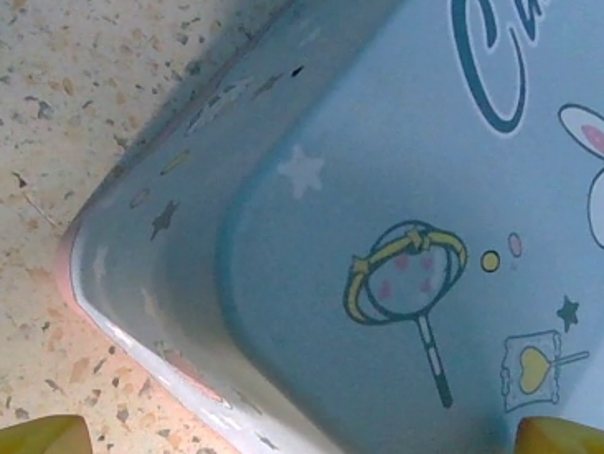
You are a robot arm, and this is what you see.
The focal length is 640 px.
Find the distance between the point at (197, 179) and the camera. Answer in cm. roughly 8.5 cm
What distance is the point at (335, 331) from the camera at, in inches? roughly 3.0 in
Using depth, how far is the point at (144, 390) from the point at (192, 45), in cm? roughly 7.9 cm
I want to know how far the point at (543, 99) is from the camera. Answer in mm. roughly 102 mm
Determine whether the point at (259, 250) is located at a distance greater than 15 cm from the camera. no
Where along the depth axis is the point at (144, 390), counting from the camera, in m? roughly 0.138 m
